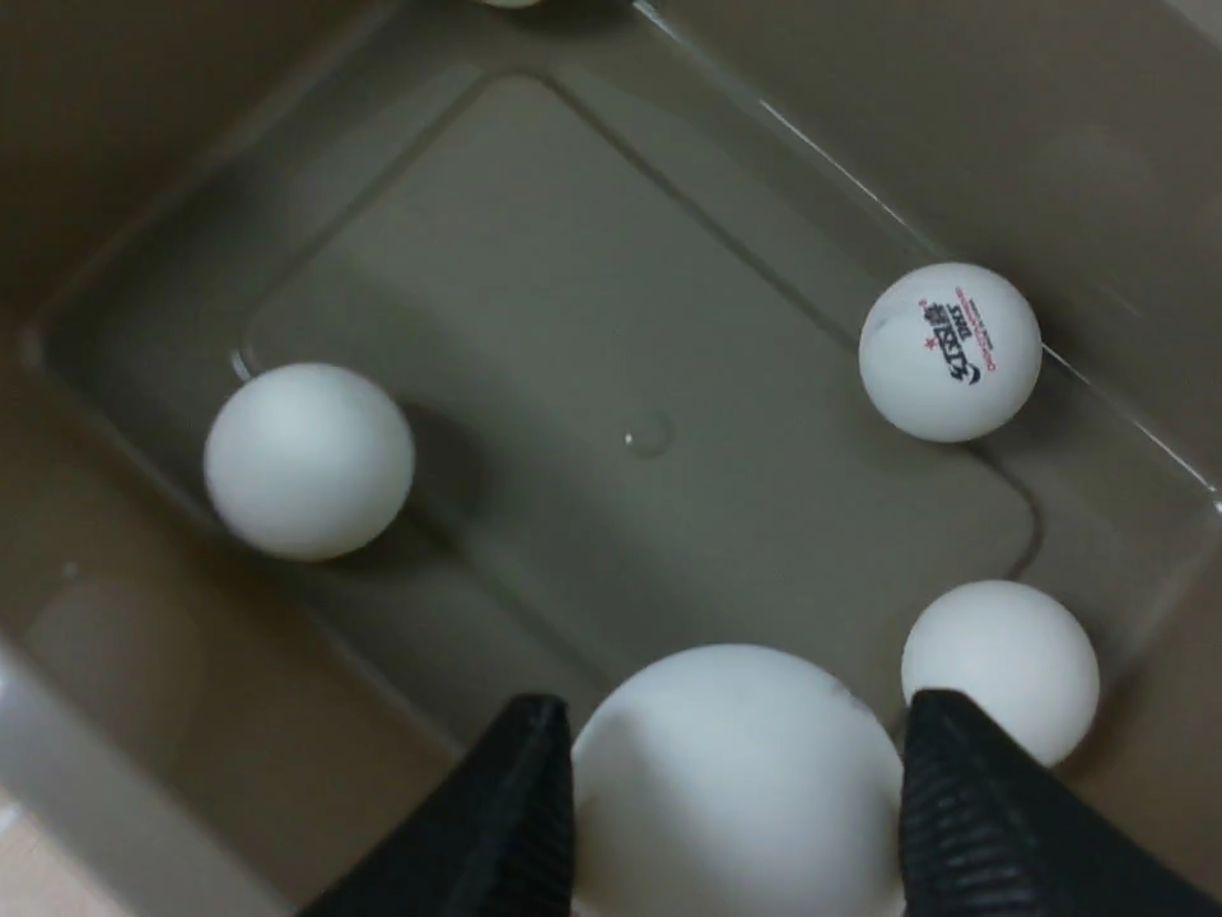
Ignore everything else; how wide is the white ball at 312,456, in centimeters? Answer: 4.1cm
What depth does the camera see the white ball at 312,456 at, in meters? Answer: 0.226m
